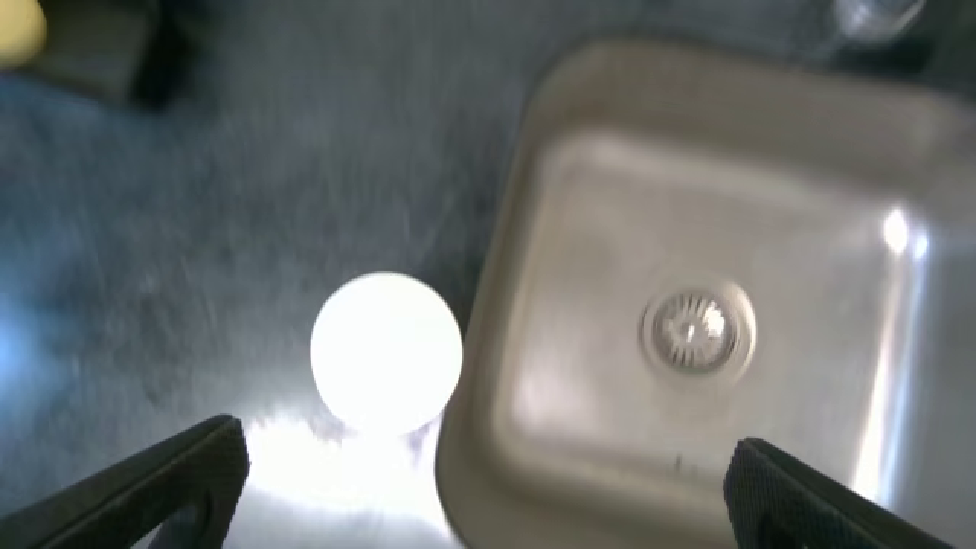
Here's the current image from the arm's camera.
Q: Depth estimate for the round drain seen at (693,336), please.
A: 0.319 m
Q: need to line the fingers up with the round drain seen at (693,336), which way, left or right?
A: Right
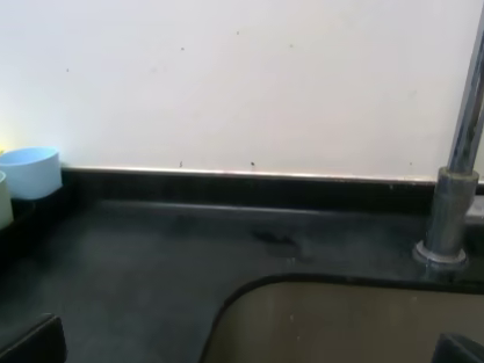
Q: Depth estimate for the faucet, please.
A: 0.367 m
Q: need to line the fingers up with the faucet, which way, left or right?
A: Right
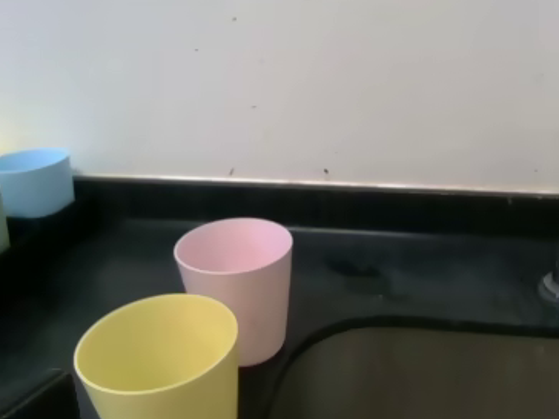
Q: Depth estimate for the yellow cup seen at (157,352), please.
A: 0.275 m
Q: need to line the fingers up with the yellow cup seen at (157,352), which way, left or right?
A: Left
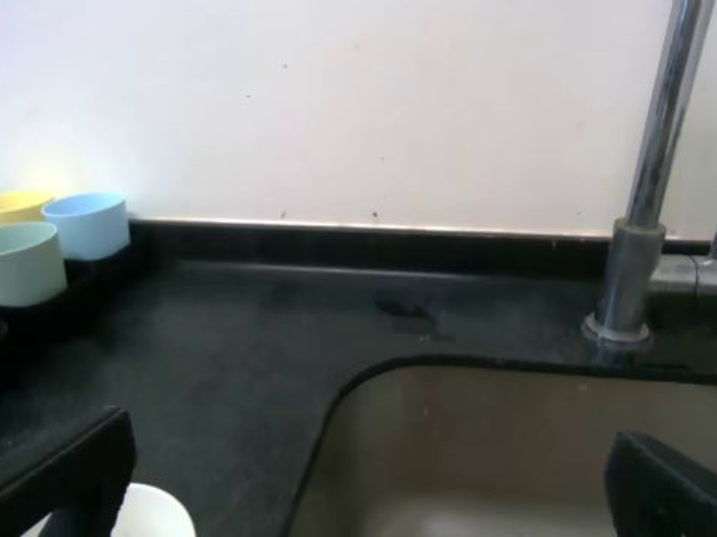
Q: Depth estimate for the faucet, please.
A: 0.369 m
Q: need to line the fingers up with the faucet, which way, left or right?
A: Right
